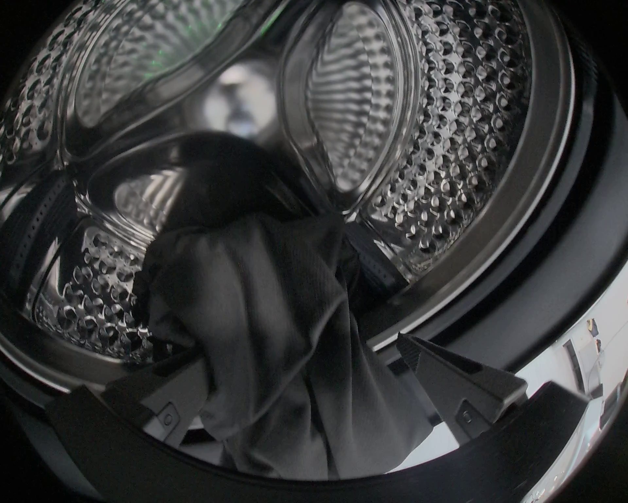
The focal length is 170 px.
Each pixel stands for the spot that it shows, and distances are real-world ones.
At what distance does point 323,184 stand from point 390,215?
0.123 metres

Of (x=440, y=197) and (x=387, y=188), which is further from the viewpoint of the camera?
(x=387, y=188)

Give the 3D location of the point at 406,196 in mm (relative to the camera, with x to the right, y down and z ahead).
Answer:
(152, -89, 248)

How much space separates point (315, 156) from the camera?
0.214 meters

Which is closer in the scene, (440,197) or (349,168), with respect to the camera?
(440,197)

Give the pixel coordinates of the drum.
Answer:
[458,131]

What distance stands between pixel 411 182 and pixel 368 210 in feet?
0.296

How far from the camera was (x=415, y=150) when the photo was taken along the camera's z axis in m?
0.222

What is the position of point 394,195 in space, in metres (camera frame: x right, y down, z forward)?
(0.139, -0.096, 0.265)

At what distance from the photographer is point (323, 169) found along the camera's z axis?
0.237 metres

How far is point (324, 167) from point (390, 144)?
5.36 inches

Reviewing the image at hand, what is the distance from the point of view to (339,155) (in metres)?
0.242

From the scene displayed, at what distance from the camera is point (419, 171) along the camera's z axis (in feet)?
0.729

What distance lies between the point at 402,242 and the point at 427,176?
0.110m

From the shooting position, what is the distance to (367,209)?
30.5 centimetres

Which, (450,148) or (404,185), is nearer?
(450,148)

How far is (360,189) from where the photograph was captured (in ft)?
1.003

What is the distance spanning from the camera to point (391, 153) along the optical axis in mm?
259
